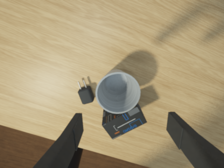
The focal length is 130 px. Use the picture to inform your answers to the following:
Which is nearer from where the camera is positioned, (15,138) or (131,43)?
(131,43)

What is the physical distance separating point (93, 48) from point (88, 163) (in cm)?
153.4

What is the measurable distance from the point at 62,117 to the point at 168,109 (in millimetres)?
273

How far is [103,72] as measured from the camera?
0.950ft

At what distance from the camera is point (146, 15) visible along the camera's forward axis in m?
0.254

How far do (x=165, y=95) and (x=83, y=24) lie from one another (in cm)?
24.8

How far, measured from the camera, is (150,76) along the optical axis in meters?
0.294

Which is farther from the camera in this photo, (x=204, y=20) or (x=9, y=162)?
(x=9, y=162)

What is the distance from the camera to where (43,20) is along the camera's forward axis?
25.4 centimetres

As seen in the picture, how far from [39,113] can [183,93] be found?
363 mm

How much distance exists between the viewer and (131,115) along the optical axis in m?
0.247

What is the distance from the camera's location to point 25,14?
0.251 m

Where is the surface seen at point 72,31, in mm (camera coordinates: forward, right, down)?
(262, -82, -108)

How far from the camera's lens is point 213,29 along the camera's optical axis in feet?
0.867

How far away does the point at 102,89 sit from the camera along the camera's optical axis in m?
0.263

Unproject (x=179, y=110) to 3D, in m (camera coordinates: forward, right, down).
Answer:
(0.324, 0.174, 0.069)

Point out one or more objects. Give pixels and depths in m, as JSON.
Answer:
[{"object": "cup", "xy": [117, 92], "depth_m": 0.296}, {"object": "box", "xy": [122, 121], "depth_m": 0.251}, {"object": "charger", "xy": [85, 93], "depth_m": 0.278}]

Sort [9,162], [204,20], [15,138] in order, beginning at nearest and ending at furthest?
1. [204,20]
2. [15,138]
3. [9,162]
